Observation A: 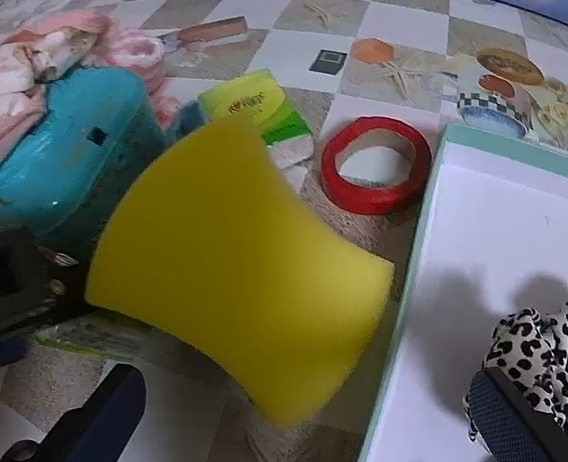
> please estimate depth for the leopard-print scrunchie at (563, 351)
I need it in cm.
12.3
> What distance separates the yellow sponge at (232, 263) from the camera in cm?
11.3
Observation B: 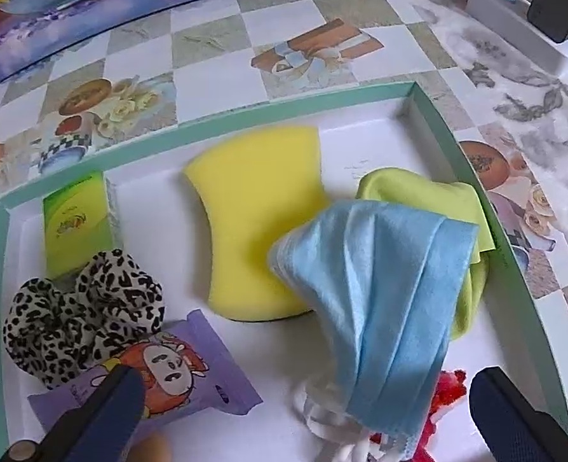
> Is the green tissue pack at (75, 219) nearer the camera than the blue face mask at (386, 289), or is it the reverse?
blue face mask
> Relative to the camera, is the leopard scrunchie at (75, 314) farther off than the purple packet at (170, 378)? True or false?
True
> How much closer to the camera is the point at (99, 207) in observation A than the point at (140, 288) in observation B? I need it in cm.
4.6
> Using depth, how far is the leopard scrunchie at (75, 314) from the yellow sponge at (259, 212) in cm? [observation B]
11.3
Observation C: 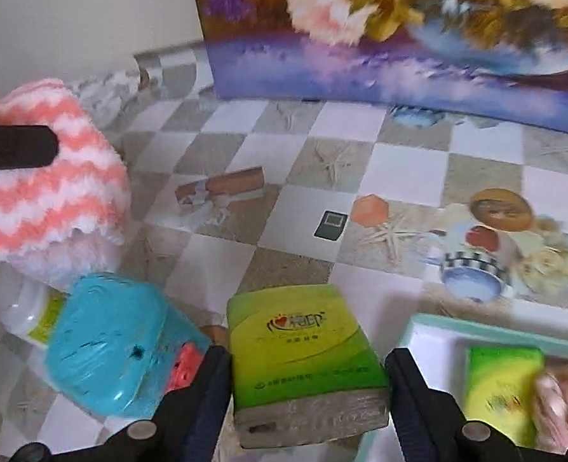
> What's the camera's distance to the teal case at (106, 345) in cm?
19.5
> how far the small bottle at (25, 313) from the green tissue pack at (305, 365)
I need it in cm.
26.1
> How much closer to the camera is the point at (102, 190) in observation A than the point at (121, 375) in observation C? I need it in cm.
5.1
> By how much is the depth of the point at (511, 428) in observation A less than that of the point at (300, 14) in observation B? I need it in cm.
23.8
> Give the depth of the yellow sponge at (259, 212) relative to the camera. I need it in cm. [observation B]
18.8
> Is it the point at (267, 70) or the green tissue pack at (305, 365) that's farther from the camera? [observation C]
point at (267, 70)
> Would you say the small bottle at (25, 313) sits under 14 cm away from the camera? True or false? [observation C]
False
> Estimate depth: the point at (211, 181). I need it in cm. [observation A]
11.2
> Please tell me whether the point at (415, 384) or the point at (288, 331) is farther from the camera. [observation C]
point at (288, 331)
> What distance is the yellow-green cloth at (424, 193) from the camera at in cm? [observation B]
15.2
